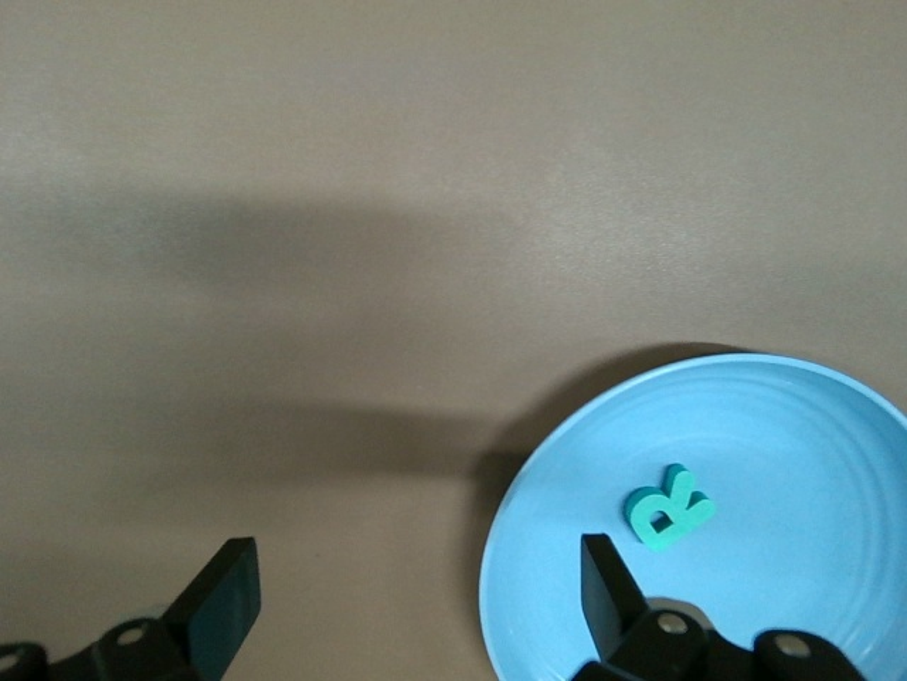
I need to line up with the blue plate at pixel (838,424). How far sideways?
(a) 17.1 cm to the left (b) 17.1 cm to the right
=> b
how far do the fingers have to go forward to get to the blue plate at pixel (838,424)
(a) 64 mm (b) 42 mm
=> a
